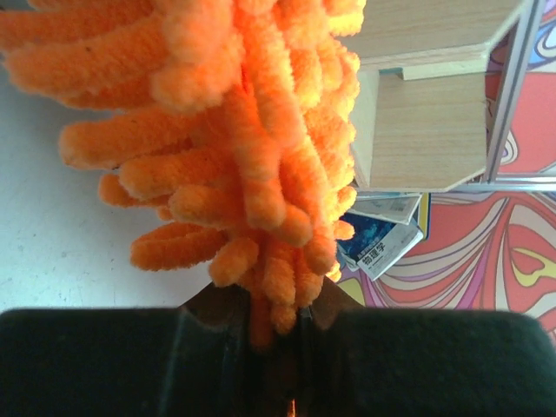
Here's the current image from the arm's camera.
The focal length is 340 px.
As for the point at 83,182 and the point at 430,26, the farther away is the point at 83,182.
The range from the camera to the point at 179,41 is 2.9 in.
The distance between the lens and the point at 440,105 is 14.5 in.
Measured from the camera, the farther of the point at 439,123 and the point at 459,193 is the point at 459,193.
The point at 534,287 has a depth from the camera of 28.4 in.
